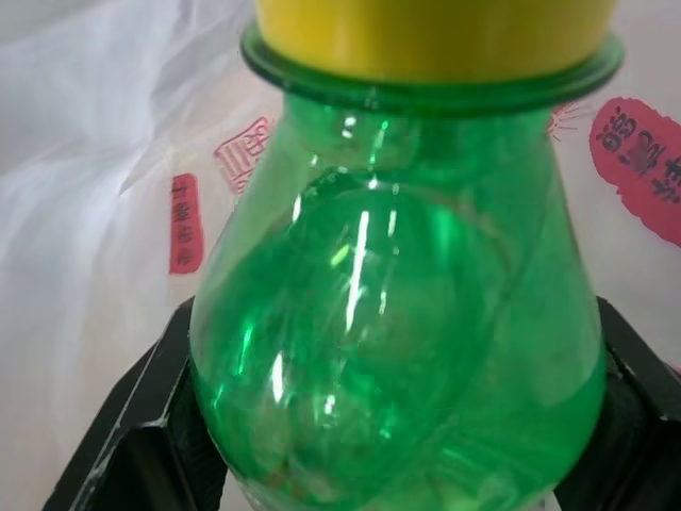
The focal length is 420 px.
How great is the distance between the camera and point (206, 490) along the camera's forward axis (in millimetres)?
69

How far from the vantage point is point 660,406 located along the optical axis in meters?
0.061

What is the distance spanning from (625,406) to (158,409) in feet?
0.237

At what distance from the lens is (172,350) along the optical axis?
2.74 inches

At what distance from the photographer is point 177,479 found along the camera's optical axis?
67 mm

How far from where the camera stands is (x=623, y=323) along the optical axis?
0.241ft

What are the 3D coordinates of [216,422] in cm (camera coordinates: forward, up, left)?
(6.4, -2.6, 1.8)

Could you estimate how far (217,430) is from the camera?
0.064 metres

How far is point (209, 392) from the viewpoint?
6.7 centimetres

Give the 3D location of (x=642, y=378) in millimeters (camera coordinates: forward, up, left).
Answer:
(65, -19, -48)

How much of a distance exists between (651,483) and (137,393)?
7.9 centimetres

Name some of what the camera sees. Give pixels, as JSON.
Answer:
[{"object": "green bottle", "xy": [394, 341]}]

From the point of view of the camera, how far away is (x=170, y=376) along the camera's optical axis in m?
0.065
